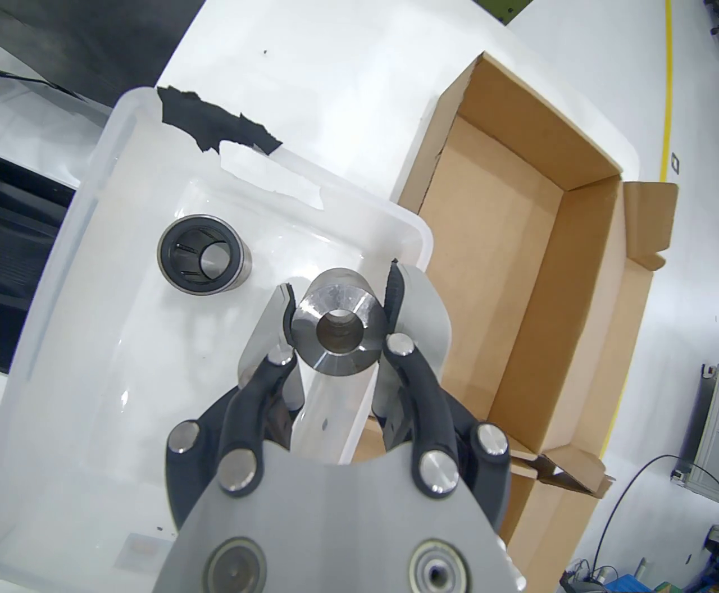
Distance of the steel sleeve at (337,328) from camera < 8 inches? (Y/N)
Y
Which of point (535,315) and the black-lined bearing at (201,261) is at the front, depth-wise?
The black-lined bearing at (201,261) is closer.
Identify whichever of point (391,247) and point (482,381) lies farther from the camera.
point (482,381)
